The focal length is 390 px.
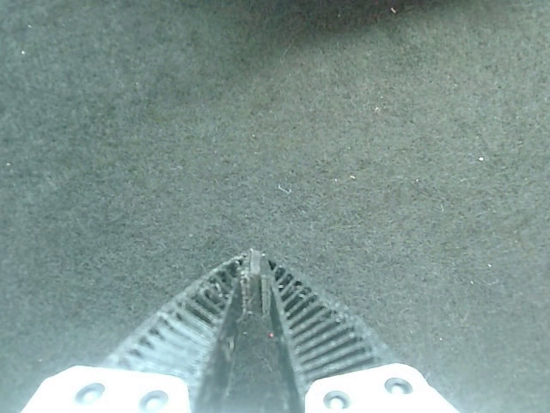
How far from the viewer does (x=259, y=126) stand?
0.15 m

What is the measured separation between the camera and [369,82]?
0.504ft

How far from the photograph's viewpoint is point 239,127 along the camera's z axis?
155 millimetres

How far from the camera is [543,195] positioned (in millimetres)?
146

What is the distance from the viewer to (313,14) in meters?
0.16

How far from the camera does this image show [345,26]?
0.508ft

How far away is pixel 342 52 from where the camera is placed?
155 mm
